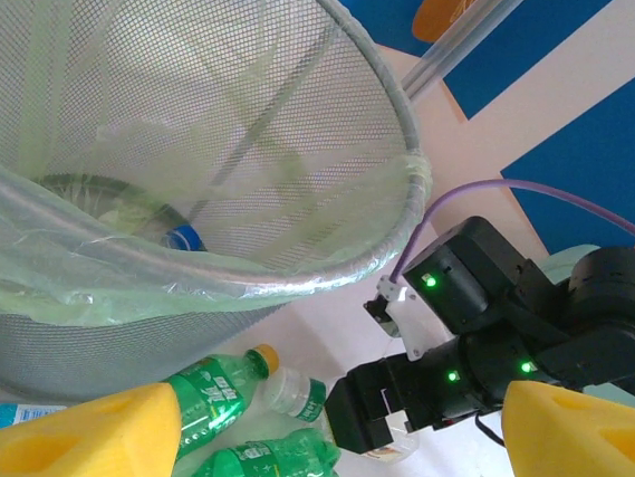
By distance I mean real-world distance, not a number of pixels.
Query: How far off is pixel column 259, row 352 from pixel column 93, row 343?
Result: Roughly 20.3 cm
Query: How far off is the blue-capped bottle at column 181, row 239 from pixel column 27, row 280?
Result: Roughly 33.3 cm
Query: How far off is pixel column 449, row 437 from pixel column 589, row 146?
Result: Roughly 47.0 cm
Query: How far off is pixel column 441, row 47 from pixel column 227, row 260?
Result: Roughly 75.4 cm
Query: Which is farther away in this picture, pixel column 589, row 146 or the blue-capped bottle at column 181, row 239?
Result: Pixel column 589, row 146
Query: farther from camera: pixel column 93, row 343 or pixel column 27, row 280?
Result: Pixel column 93, row 343
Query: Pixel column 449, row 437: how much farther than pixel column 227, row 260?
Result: Roughly 39.9 cm
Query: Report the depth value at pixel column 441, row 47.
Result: Roughly 77.3 cm
